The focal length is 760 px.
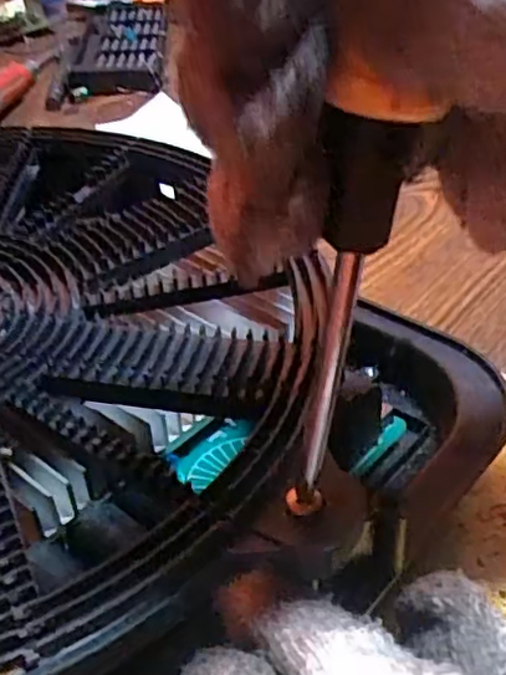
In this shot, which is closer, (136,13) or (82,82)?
(82,82)

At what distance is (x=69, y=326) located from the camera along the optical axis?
0.212 m

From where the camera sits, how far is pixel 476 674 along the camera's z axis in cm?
15.1

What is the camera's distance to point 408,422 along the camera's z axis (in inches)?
10.27

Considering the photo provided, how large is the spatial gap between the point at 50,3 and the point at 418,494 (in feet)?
1.834

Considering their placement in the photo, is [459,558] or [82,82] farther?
[82,82]

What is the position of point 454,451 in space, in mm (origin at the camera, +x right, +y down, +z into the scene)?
(62, 35, 231)

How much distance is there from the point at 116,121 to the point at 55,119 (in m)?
0.040

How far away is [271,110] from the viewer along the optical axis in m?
0.102

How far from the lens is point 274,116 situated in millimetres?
102

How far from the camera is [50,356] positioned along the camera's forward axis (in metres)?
0.204

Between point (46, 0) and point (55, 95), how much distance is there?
0.571ft

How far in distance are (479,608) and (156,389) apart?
9.2cm

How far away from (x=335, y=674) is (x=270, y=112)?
0.098 metres

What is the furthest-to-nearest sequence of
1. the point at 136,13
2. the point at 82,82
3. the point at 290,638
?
the point at 136,13 → the point at 82,82 → the point at 290,638

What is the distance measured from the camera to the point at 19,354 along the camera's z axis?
20.3 cm

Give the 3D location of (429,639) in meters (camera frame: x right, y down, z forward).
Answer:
(0.038, 0.066, 0.161)

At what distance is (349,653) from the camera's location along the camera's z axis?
13.9 centimetres

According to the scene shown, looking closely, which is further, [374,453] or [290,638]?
[374,453]

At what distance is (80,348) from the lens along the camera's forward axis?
206mm

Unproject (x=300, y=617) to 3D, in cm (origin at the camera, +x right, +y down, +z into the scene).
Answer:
(1.0, 5.7, 15.3)

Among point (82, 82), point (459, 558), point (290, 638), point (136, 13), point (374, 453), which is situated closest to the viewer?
point (290, 638)
